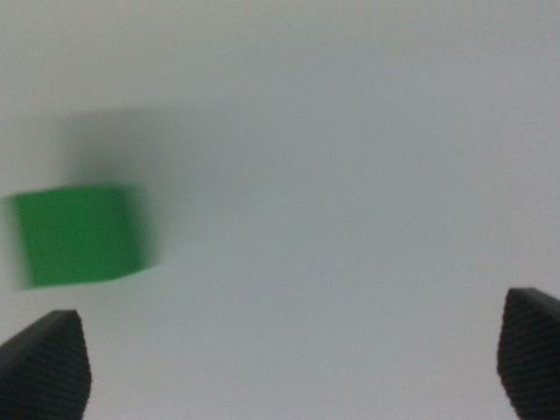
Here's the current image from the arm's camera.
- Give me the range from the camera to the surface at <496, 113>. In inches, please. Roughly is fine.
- roughly 11 inches
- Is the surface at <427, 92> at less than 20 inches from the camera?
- yes
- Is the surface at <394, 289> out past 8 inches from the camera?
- yes
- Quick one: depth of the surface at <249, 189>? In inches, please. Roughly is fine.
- roughly 11 inches
